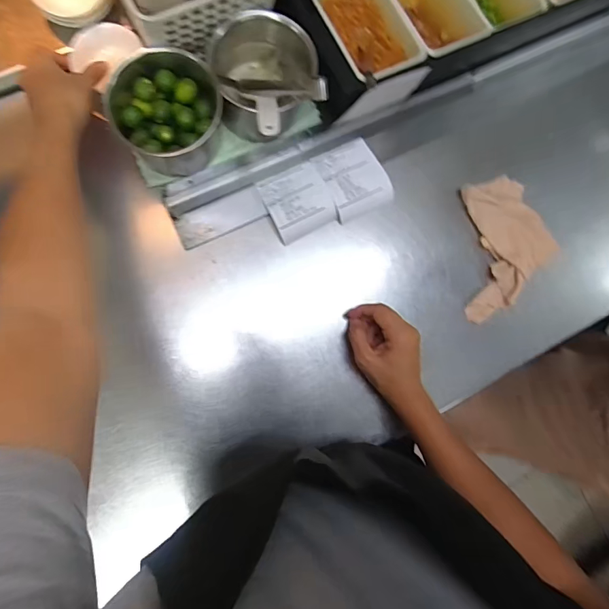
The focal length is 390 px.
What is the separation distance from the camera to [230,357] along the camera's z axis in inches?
18.80

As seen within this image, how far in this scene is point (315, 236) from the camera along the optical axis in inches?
19.33

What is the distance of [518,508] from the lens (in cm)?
38.2

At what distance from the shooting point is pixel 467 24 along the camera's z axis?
0.458m

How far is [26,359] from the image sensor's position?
22.7 cm

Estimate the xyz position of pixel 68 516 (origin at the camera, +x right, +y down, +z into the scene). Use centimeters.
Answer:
(-12.0, 10.7, 19.4)

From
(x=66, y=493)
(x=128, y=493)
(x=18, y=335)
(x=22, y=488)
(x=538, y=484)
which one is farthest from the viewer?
(x=538, y=484)

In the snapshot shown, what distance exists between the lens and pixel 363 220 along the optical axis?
495mm

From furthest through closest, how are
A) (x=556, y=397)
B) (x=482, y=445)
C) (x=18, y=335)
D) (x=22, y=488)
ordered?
(x=482, y=445) > (x=556, y=397) > (x=18, y=335) > (x=22, y=488)

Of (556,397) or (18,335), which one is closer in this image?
(18,335)

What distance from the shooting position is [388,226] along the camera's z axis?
1.650 ft

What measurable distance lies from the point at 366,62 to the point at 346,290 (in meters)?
0.278

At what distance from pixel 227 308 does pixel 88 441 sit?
0.245 meters

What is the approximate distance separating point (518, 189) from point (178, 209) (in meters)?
0.439

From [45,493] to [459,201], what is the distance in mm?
520

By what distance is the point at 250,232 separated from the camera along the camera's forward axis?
0.477 meters

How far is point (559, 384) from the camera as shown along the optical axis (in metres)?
0.679

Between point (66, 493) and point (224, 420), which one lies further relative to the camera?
point (224, 420)

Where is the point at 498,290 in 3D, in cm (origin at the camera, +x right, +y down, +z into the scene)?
(24.4, -2.0, 51.3)

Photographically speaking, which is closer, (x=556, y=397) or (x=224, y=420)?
(x=224, y=420)

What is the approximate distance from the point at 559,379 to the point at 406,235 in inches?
15.50

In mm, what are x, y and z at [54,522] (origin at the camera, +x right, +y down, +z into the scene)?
(-121, 104, 184)

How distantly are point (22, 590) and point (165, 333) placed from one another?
31.9 cm
